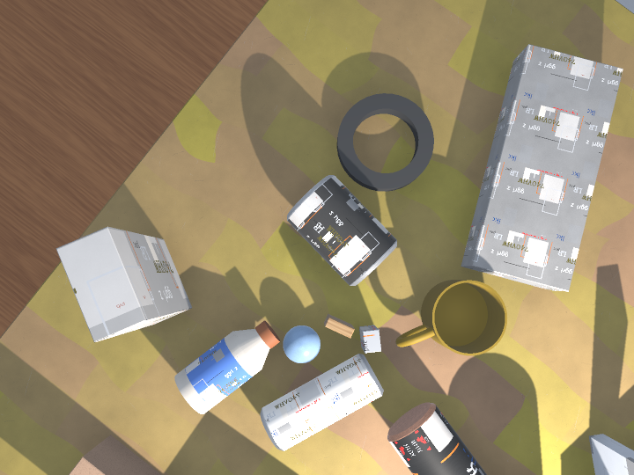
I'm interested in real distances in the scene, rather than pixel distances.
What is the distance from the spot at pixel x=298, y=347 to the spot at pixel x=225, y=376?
Around 8.4 centimetres.
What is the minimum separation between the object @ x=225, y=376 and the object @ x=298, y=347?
Around 0.3 centimetres.
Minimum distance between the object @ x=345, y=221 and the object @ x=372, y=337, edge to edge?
Around 4.9 centimetres.
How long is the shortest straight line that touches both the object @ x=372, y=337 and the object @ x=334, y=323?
Around 0.9 centimetres.
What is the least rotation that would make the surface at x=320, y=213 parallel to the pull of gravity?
Around 79°.
